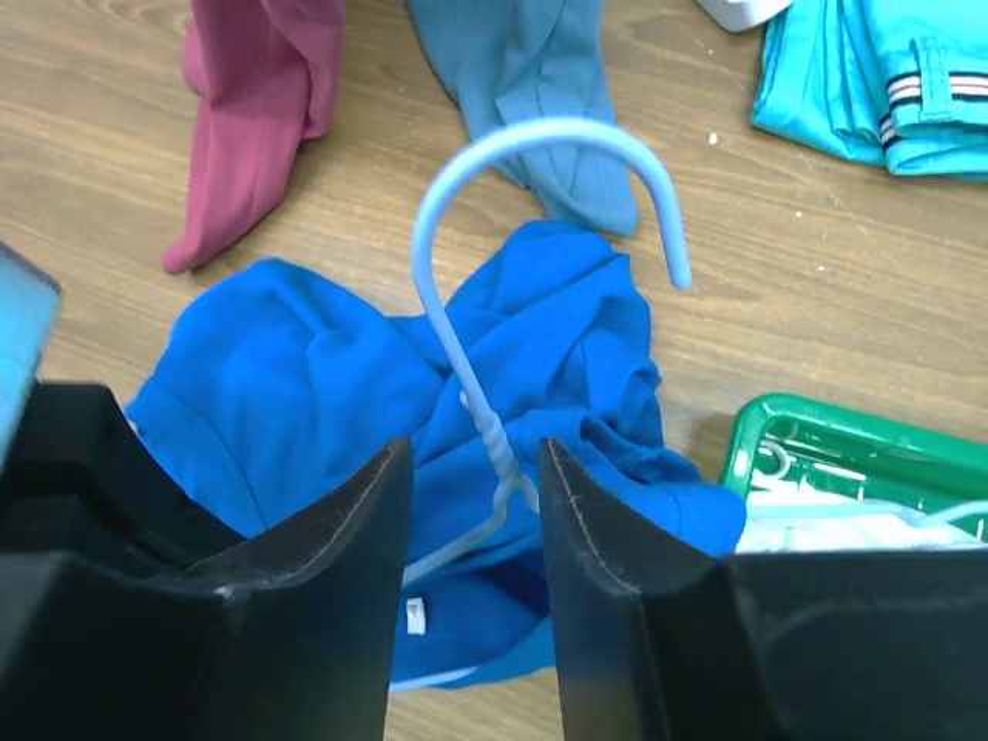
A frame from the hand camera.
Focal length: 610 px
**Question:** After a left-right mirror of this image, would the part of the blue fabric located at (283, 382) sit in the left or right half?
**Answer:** right

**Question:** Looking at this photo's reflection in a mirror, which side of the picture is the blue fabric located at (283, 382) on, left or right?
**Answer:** right

